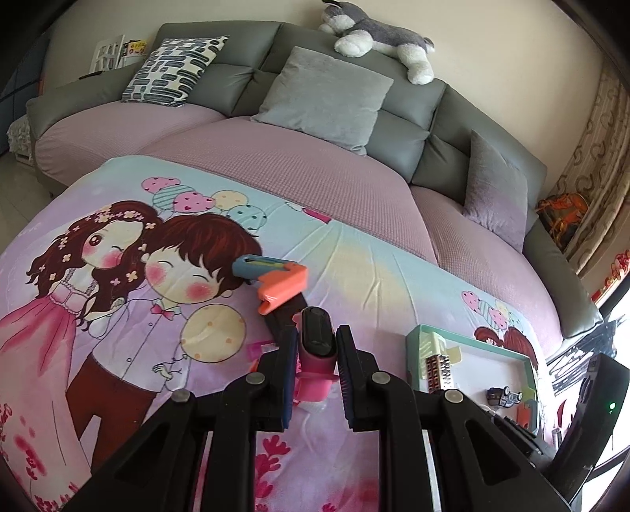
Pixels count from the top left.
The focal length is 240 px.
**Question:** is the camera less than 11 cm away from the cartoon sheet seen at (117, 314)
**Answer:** no

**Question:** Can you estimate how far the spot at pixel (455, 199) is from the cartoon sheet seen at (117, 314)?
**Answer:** 107.9 cm

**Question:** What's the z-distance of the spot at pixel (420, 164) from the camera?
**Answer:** 86.0 cm

